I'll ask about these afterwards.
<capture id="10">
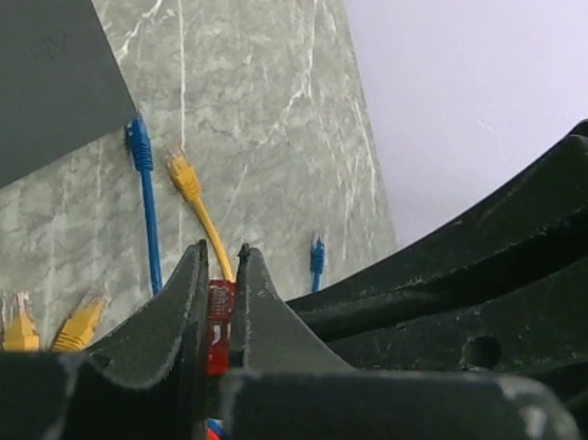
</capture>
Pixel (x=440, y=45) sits seventy-three centimetres from the camera.
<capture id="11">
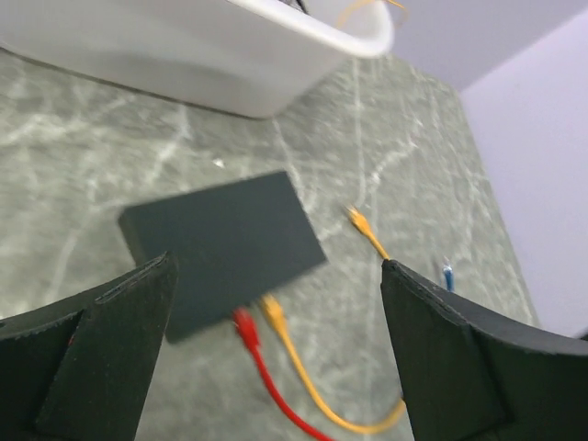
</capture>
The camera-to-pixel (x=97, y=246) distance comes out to twenty-five centimetres.
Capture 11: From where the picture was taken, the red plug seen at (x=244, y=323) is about twenty-eight centimetres away.
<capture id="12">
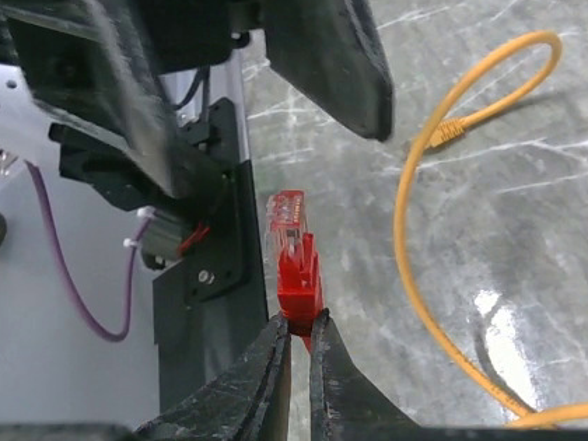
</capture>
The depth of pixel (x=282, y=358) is eleven centimetres.
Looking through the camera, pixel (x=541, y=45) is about thirty-five centimetres away.
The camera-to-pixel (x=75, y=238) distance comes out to sixty-five centimetres.
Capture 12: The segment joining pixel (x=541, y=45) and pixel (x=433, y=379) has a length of twenty-two centimetres.
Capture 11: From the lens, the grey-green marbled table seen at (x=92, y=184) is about twenty-six centimetres away.
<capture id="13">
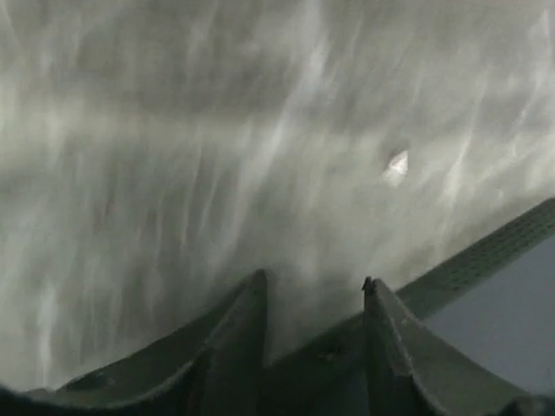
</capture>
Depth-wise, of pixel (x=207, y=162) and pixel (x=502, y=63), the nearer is pixel (x=207, y=162).
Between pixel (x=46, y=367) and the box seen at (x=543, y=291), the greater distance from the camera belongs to the box seen at (x=543, y=291).
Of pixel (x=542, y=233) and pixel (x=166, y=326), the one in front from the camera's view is pixel (x=166, y=326).
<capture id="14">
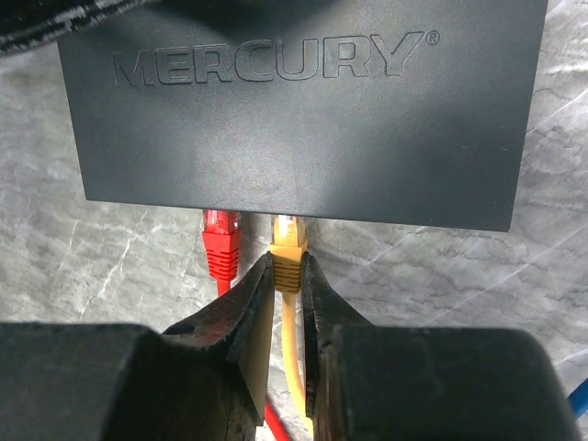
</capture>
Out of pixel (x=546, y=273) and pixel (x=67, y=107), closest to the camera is pixel (x=546, y=273).
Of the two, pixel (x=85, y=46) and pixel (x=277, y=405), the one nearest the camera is pixel (x=85, y=46).
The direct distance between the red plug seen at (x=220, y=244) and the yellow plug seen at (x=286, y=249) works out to three centimetres.
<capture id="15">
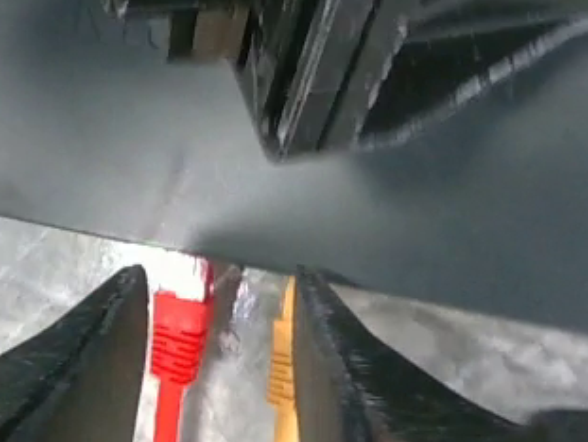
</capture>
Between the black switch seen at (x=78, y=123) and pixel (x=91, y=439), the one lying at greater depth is the black switch seen at (x=78, y=123).
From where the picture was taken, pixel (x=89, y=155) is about seventeen centimetres away.
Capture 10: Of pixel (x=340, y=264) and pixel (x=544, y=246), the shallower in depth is pixel (x=544, y=246).
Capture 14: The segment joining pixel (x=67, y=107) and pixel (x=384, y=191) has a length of sixteen centimetres.
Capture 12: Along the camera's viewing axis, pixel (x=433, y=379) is thirty-one centimetres out.
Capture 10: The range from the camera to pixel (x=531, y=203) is fourteen centimetres.
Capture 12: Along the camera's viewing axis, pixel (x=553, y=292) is twenty-nine centimetres out.
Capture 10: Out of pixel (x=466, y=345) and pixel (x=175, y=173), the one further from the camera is pixel (x=175, y=173).
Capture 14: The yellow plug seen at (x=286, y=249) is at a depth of fourteen centimetres.
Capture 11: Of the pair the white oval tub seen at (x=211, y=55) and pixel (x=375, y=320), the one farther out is pixel (x=375, y=320).
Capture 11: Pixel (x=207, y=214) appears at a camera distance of twenty-eight centimetres.
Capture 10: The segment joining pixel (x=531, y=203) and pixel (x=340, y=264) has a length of forty-seven centimetres.
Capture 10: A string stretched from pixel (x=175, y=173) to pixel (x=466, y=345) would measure twenty-seven centimetres.
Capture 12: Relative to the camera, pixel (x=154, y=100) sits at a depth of ten centimetres.
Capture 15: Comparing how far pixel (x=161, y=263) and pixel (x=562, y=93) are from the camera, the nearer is pixel (x=562, y=93).
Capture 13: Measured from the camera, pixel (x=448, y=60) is nineteen centimetres away.
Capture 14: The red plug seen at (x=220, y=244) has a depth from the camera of fifteen centimetres.
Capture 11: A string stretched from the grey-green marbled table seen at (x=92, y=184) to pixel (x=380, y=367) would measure thirty-two centimetres.
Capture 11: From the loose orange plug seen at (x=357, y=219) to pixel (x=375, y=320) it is eleven centimetres.
